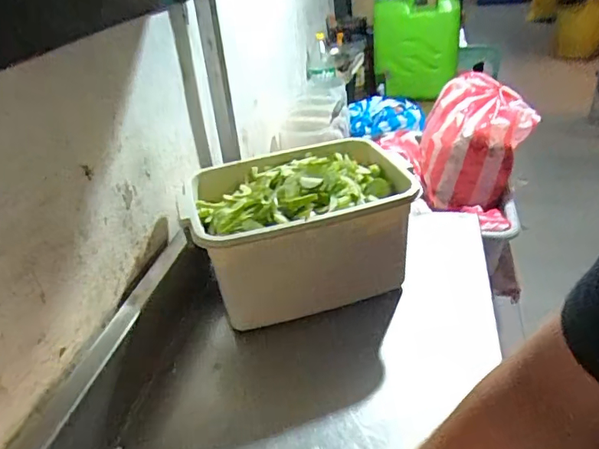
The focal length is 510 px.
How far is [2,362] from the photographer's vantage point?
0.495 metres

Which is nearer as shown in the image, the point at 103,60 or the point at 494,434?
the point at 494,434

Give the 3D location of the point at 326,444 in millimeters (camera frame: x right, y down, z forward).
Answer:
(31, 252, 584)

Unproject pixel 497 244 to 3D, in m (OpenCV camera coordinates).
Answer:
(0.396, 0.039, 1.015)

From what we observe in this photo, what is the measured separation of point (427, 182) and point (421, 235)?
0.239m

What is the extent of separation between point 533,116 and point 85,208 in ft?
3.170

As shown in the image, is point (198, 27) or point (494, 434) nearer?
point (494, 434)

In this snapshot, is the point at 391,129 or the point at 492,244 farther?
the point at 391,129

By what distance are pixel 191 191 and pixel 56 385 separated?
341mm

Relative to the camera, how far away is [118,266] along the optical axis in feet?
2.237

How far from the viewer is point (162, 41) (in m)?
0.733

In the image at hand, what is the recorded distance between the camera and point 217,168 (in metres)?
0.795

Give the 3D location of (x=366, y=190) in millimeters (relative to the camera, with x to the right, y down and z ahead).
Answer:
(100, -51, 756)

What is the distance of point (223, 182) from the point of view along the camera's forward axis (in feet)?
2.685

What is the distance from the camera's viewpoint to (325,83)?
63.30 inches

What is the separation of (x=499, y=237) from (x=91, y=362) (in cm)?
77.1

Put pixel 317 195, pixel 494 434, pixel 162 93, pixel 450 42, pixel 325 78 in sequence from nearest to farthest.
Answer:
1. pixel 494 434
2. pixel 317 195
3. pixel 162 93
4. pixel 325 78
5. pixel 450 42

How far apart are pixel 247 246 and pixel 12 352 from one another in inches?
11.01

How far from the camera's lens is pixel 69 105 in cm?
56.2

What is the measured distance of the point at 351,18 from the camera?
2.197m

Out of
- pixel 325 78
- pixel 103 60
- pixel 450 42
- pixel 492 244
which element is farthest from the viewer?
pixel 450 42

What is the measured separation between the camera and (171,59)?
773 millimetres

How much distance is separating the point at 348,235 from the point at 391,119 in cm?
83.4
